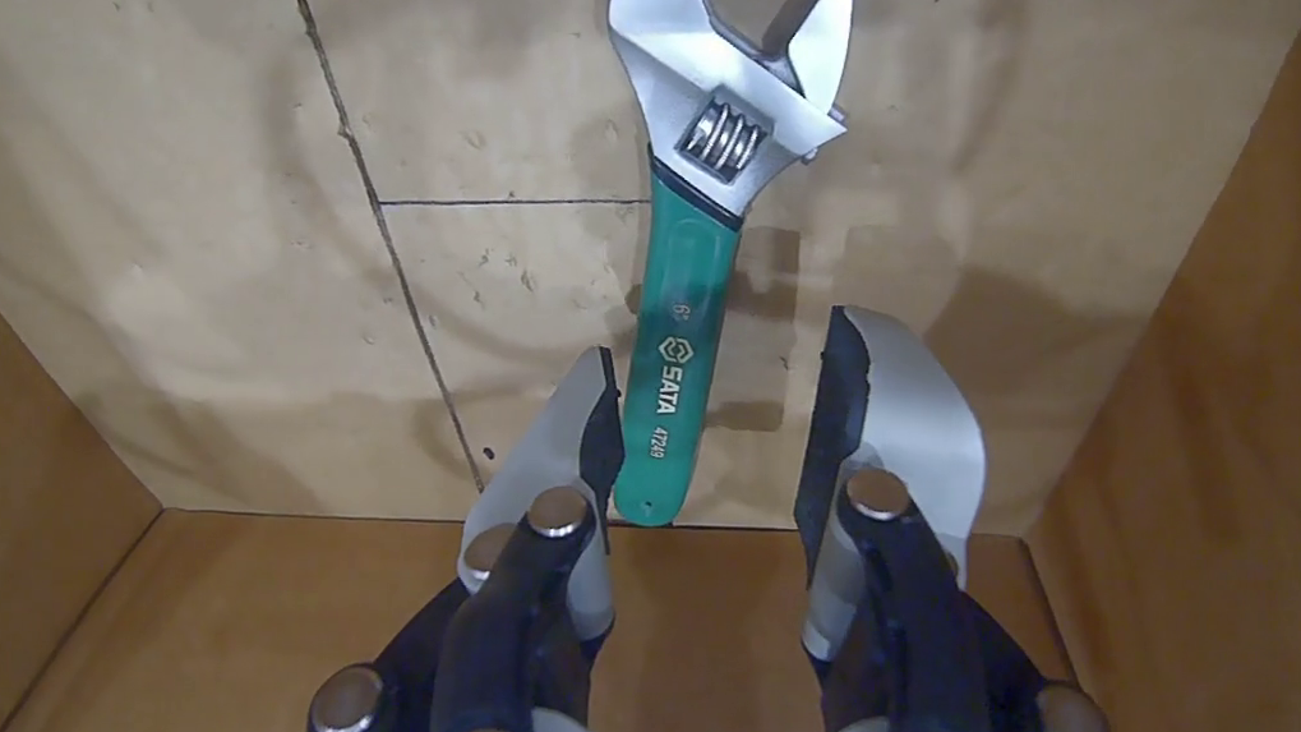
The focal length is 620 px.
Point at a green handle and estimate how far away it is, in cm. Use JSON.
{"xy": [687, 261], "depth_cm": 12.5}
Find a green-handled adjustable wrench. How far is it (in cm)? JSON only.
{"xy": [732, 111], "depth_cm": 10.7}
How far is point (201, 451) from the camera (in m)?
0.180
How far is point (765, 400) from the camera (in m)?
0.157
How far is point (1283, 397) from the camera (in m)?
0.103
